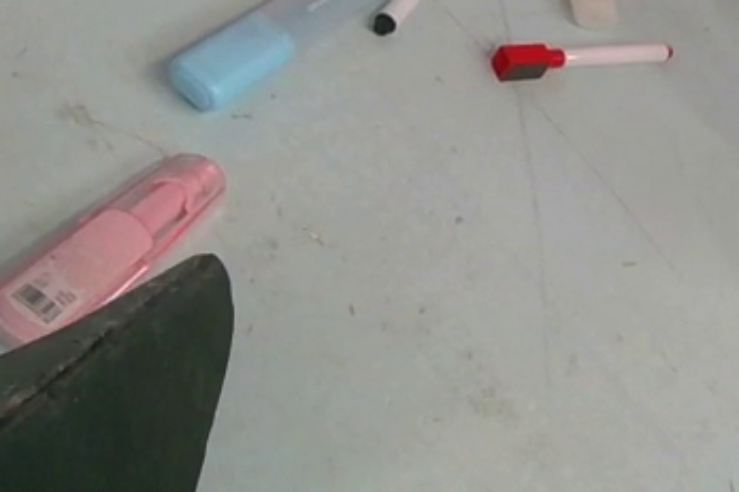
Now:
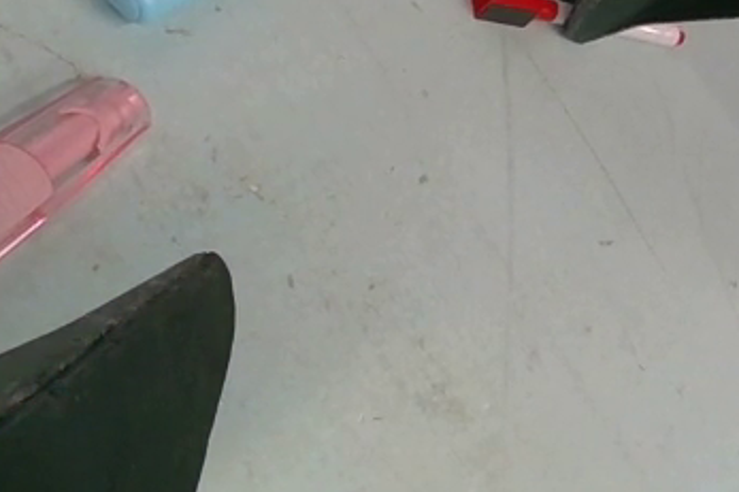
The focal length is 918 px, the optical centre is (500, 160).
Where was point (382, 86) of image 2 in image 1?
[416, 146]
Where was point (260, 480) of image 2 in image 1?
[340, 472]
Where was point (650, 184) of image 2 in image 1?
[665, 211]
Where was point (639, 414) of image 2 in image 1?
[675, 409]
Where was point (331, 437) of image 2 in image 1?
[397, 435]
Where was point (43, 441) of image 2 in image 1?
on the gripper
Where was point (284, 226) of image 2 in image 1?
[342, 265]
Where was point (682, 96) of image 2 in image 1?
[688, 135]
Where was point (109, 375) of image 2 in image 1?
on the gripper
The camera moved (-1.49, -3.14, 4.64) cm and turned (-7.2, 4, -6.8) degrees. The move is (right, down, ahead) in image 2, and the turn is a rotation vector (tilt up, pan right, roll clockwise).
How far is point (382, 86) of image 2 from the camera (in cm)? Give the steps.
Same point in image 1: (416, 146)
Lens distortion: small
Without the rotation = (416, 146) rotated by (7.2, -4, 6.8) degrees = (359, 15)
Parallax in y = 15 - 86 = -71 px
Pixels from centre = 15 - 160 = -145 px
Depth = (focal length * move down - pixels from centre * move ahead) / parallax = (918 * (-3.14) - (-145) * 4.64) / (-71) = (-2882.52 - (-672.8)) / (-71) = -2209.72 / (-71) = 31.1 cm
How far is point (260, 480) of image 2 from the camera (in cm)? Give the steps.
Same point in image 1: (340, 472)
Lens distortion: small
Without the rotation = (340, 472) rotated by (7.2, -4, 6.8) degrees = (251, 328)
Parallax in y = 328 - 480 = -152 px
Pixels from centre = 328 - 160 = 168 px
Depth = (focal length * move down - pixels from centre * move ahead) / parallax = (918 * (-3.14) - 168 * 4.64) / (-152) = (-2882.52 - 779.52) / (-152) = -3662.04 / (-152) = 24.1 cm
